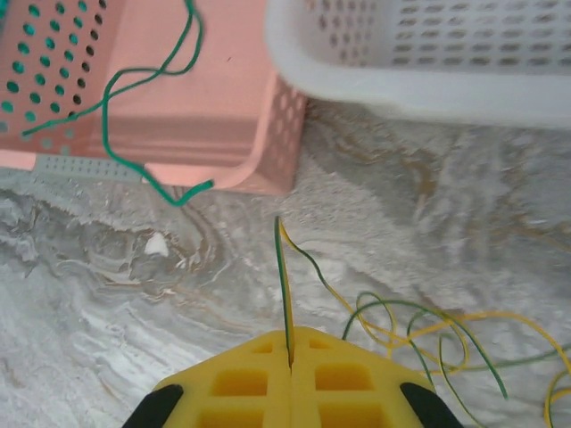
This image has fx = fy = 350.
Find the distance between pixel (5,326) and the camera. No need to be exact. -> About 30 centimeters.
Find the distance between pixel (152,358) and the camera. No need to be exact. -> About 25 centimeters.
Find the distance between pixel (215,214) and the camera. No need to be exact. -> About 26 centimeters.
